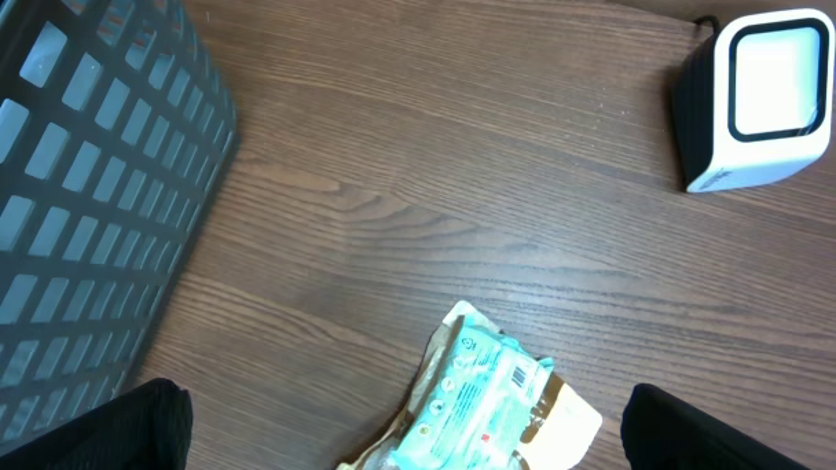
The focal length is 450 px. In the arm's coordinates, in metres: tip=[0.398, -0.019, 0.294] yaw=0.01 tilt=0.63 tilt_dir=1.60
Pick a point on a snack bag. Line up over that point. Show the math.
Snack bag: pixel (495, 426)
Spot straight below the gripper: (401, 347)
Gap right in the image ≈ 0.070 m
Gap up in the image ≈ -0.056 m
Image right, in the arm's axes = (cos(yaw), sin(yaw)) = (cos(0.01), sin(0.01)) = (1.000, 0.010)
Image up, in the arm's axes = (-sin(yaw), cos(yaw)) = (-0.010, 1.000)
Move = gap right · image right + gap up · image up = 0.070 · (1.000, 0.010) + (-0.056) · (-0.010, 1.000) = (0.071, -0.055) m
New position = tip + move = (0.398, -0.019) + (0.071, -0.055) = (0.469, -0.074) m
Distance to move = √(0.071² + (-0.055)²) = 0.090 m
Lined up before moving (within 0.02 m)? 0.090 ≥ 0.02, so no
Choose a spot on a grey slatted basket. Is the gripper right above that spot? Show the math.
Grey slatted basket: pixel (98, 116)
Spot straight below the gripper: (401, 347)
Gap right in the image ≈ -0.156 m
Gap up in the image ≈ 0.123 m
Image right, in the arm's axes = (cos(yaw), sin(yaw)) = (cos(0.01), sin(0.01)) = (1.000, 0.010)
Image up, in the arm's axes = (-sin(yaw), cos(yaw)) = (-0.010, 1.000)
Move = gap right · image right + gap up · image up = -0.156 · (1.000, 0.010) + 0.123 · (-0.010, 1.000) = (-0.157, 0.121) m
New position = tip + move = (0.398, -0.019) + (-0.157, 0.121) = (0.241, 0.102) m
Distance to move = √((-0.157)² + 0.121²) = 0.198 m
Lined up (within 0.02 m)? 0.198 ≥ 0.02, so no
